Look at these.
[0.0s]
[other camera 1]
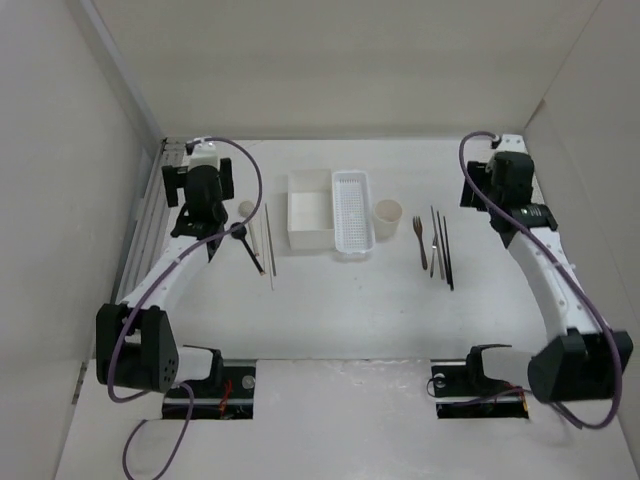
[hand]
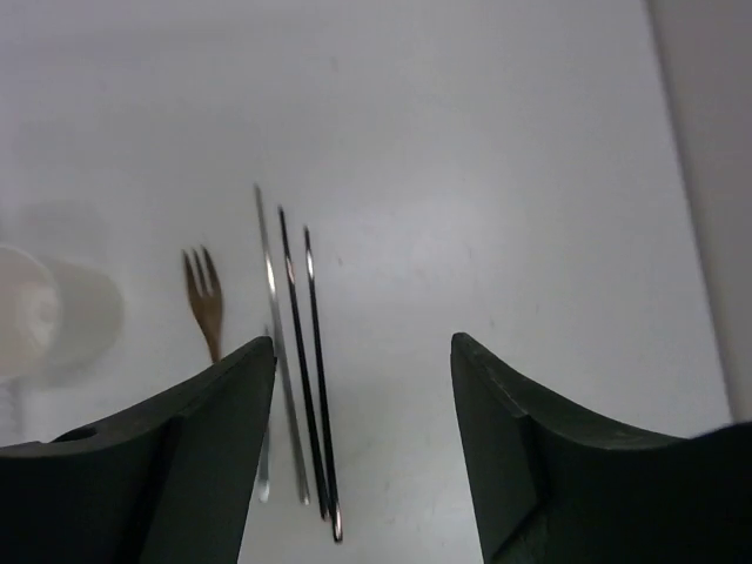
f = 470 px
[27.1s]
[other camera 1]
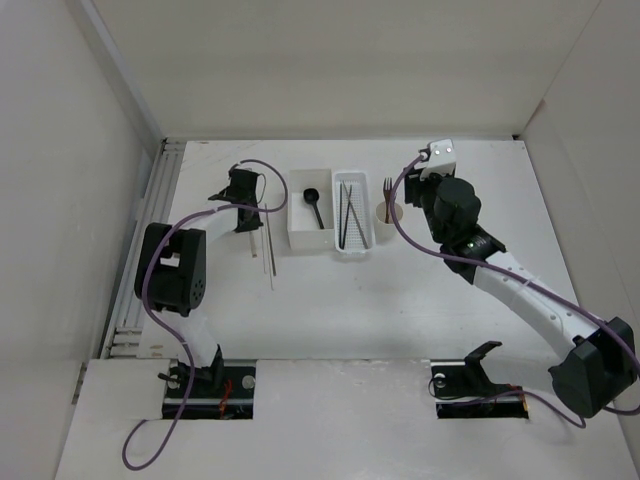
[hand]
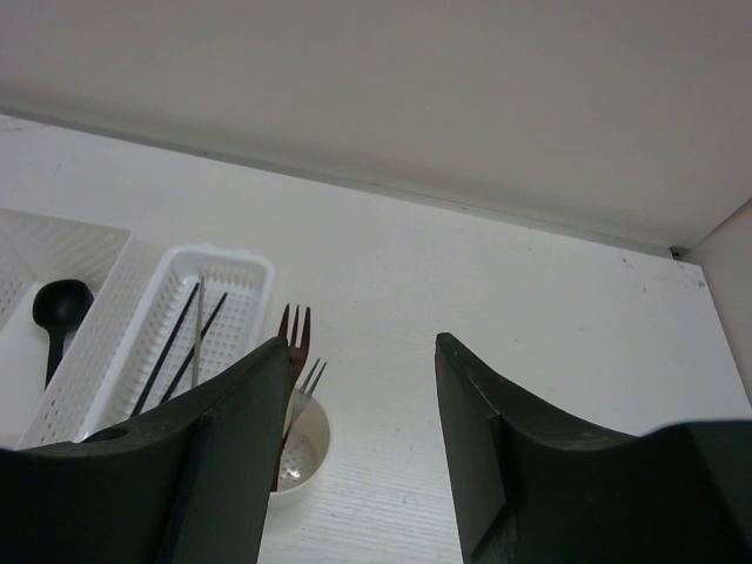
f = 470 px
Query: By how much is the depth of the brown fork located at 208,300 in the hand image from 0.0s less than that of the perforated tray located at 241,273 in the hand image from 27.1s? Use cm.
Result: 11.2 centimeters
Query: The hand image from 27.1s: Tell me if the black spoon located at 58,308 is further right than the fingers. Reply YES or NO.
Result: NO
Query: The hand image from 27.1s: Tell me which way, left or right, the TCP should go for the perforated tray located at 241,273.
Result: left
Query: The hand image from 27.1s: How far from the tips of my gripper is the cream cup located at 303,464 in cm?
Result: roughly 26.9 centimeters
